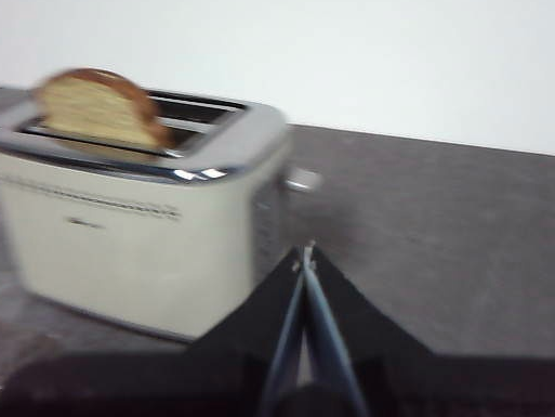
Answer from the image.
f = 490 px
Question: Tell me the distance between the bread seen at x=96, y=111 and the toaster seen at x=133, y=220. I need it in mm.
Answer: It comes to 90 mm.

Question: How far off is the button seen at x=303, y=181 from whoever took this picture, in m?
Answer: Close to 0.431 m.

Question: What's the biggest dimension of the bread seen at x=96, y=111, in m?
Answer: Roughly 0.104 m at its longest.

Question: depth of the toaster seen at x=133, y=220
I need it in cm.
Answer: Somewhere near 37.5 cm.

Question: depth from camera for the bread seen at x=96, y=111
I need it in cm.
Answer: It's roughly 38.2 cm from the lens.

